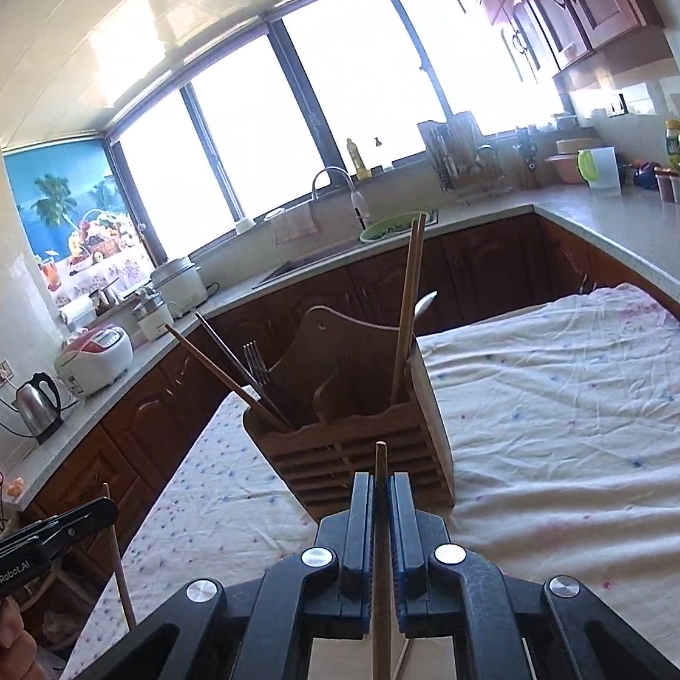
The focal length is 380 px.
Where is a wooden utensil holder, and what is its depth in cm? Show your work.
Location: (319, 458)
Edge pixels: (333, 311), (352, 482)
Size in pixels = √((352 - 333)² + (482 - 311)²) = 172 px
Actual size ≈ 14.3 cm
Distance from the camera = focal length · actual size / size in pixels = 380 · 14.3 / 172 = 31.6 cm
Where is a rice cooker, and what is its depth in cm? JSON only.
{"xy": [96, 357], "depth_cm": 103.7}
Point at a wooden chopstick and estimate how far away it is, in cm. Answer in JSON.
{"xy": [248, 398], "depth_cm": 30.0}
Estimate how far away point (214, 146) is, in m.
1.719
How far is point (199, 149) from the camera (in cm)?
172.1
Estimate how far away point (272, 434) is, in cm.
29.6
